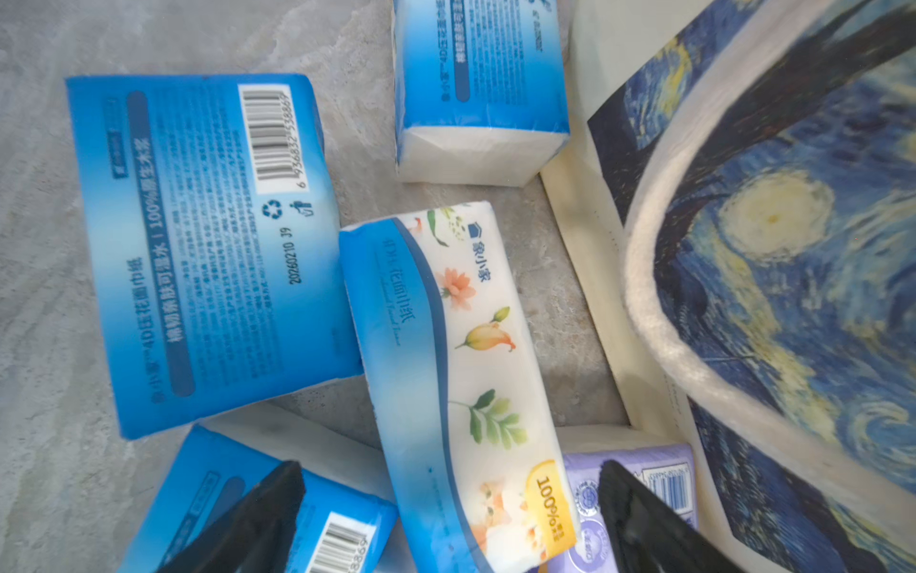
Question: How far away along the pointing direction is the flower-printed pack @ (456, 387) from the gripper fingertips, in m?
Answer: 0.030 m

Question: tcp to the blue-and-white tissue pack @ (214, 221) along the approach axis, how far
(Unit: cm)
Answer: 6.0 cm

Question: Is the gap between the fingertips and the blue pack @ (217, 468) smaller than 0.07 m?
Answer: No

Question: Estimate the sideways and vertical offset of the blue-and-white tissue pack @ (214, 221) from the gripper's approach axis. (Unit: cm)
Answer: 9.2 cm left / 5.5 cm up

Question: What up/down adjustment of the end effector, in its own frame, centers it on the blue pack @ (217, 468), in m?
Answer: 0.021 m down

